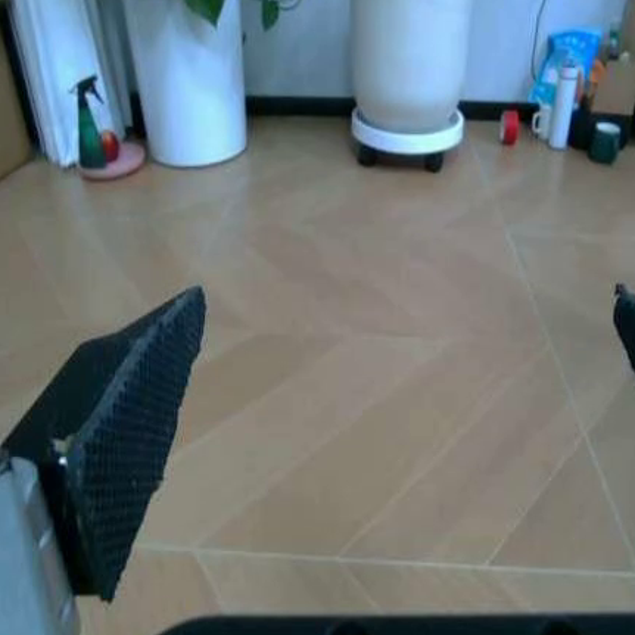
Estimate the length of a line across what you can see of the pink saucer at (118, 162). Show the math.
Actual size ≈ 20.0 cm
Edges: (90, 180), (143, 148)
Size in the image = √((143 - 90)² + (180 - 148)²) = 62 px
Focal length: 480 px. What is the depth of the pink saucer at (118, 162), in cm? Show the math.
Distance from the camera = focal length · actual size / size in the image = 480 · 20.0 / 62 = 154.8 cm
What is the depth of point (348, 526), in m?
0.688
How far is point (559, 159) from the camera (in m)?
1.697
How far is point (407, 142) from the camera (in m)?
1.548
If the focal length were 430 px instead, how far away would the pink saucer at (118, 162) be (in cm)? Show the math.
Distance from the camera = focal length · actual size / size in the image = 430 · 20.0 / 62 = 138.7 cm
